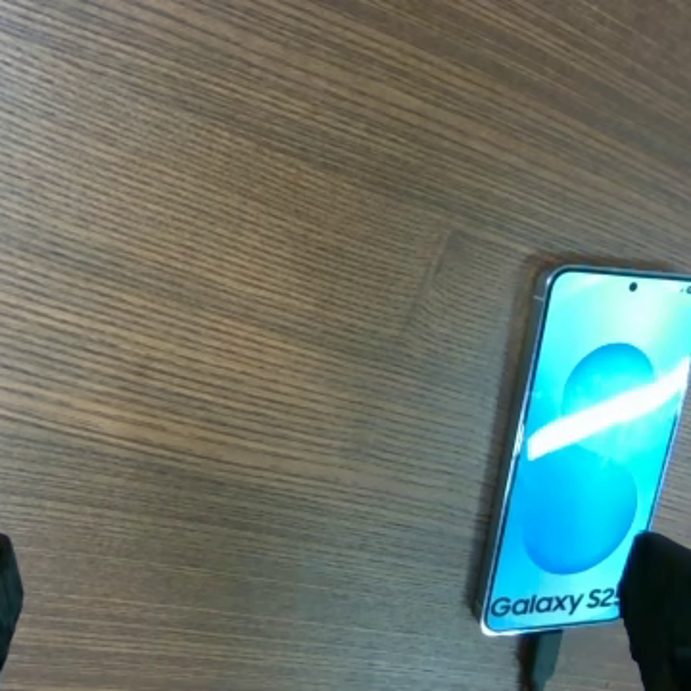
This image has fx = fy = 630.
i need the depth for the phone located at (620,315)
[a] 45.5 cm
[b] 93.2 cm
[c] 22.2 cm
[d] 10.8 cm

c

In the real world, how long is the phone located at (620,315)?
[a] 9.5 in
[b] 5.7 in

b

